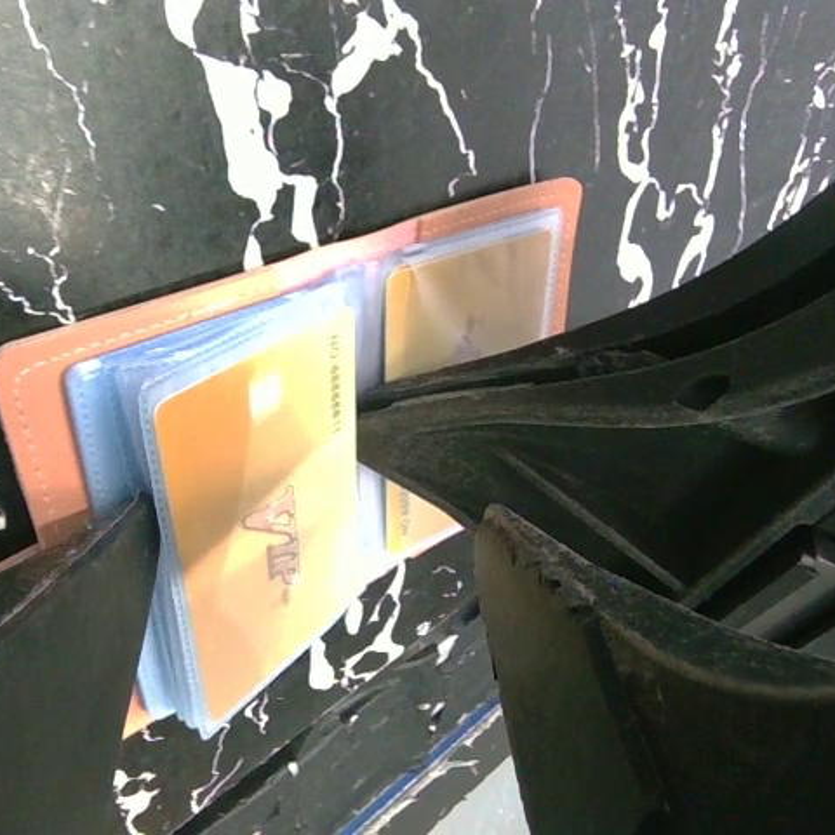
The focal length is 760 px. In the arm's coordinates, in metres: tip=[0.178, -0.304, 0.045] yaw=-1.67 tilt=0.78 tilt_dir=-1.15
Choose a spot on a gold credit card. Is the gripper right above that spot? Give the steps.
Gold credit card: pixel (251, 503)
Where the gripper would land: (262, 480)
Offset right in the picture ≈ -0.004 m
Offset up in the picture ≈ -0.004 m
Picture right, in the arm's axes = (cos(yaw), sin(yaw)) = (cos(-1.67), sin(-1.67)) = (-0.099, -0.995)
Picture up, in the arm's axes = (-sin(yaw), cos(yaw)) = (0.995, -0.099)
Move = offset right × picture right + offset up × picture up = -0.004 × (-0.099, -0.995) + (-0.004) × (0.995, -0.099) = (-0.004, 0.004) m
Goal = tip + move = (0.178, -0.304) + (-0.004, 0.004) = (0.174, -0.300) m
Length of the move = √((-0.004)² + 0.004²) = 0.006 m
Lined up (within 0.02 m)? 0.006 < 0.02, so yes
